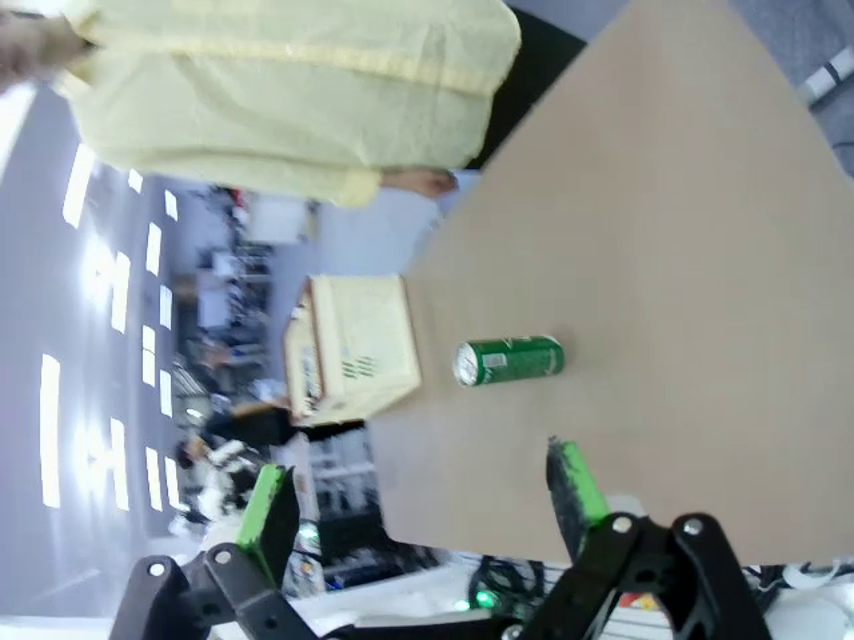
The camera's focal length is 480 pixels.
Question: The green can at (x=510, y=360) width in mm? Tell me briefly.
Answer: A gripper closing on the green can at (x=510, y=360) needs an opening of about 48mm.

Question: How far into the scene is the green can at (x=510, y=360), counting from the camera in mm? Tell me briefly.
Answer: The distance from the camera to the green can at (x=510, y=360) is 538mm.

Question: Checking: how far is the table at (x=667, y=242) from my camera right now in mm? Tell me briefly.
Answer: Looking through the camera, the table at (x=667, y=242) is about 433mm away.

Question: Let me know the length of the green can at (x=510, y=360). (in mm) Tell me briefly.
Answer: From one end to the other, the green can at (x=510, y=360) is roughly 138mm.

